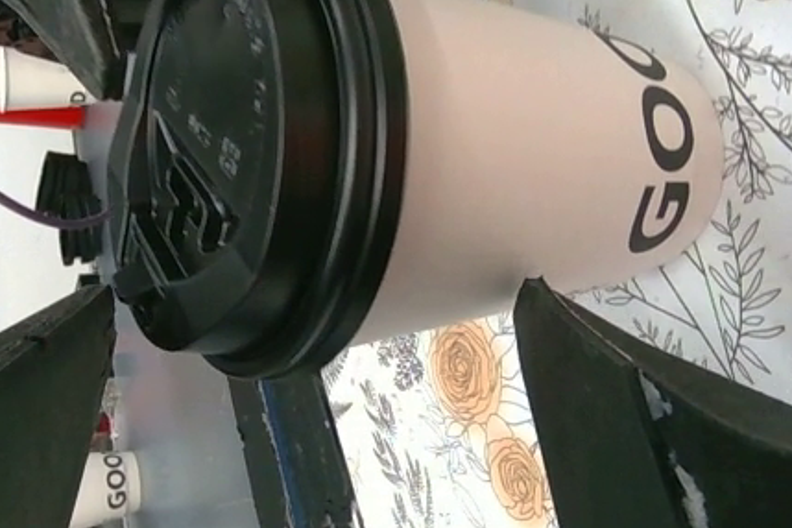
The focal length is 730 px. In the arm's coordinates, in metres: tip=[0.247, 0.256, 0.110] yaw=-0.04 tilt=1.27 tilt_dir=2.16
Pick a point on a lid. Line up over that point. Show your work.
Lid: pixel (257, 163)
Spot straight below the gripper: (315, 300)
Offset right in the picture ≈ 0.025 m, ignoring height (the point only appears left of the landing spot because of the viewpoint)
Offset up in the picture ≈ 0.026 m
Picture right, in the arm's axes = (cos(yaw), sin(yaw)) = (cos(-0.04), sin(-0.04)) = (0.999, -0.040)
Picture up, in the arm's axes = (-sin(yaw), cos(yaw)) = (0.040, 0.999)
Move = offset right × picture right + offset up × picture up = 0.025 × (0.999, -0.040) + 0.026 × (0.040, 0.999) = (0.026, 0.025) m
New position = tip + move = (0.247, 0.256) + (0.026, 0.025) = (0.273, 0.281) m
Distance to move = √(0.026² + 0.025²) = 0.036 m
Lined up already (within 0.02 m)? 0.036 ≥ 0.02, so no
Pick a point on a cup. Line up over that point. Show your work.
Cup: pixel (355, 152)
Spot straight below the gripper: (315, 300)
Offset right in the picture ≈ 0.038 m
Offset up in the picture ≈ 0.028 m
Picture right, in the arm's axes = (cos(yaw), sin(yaw)) = (cos(-0.04), sin(-0.04)) = (0.999, -0.040)
Picture up, in the arm's axes = (-sin(yaw), cos(yaw)) = (0.040, 0.999)
Move = offset right × picture right + offset up × picture up = 0.038 × (0.999, -0.040) + 0.028 × (0.040, 0.999) = (0.039, 0.026) m
New position = tip + move = (0.247, 0.256) + (0.039, 0.026) = (0.286, 0.282) m
Distance to move = √(0.039² + 0.026²) = 0.047 m
Lined up already (within 0.02 m)? 0.047 ≥ 0.02, so no
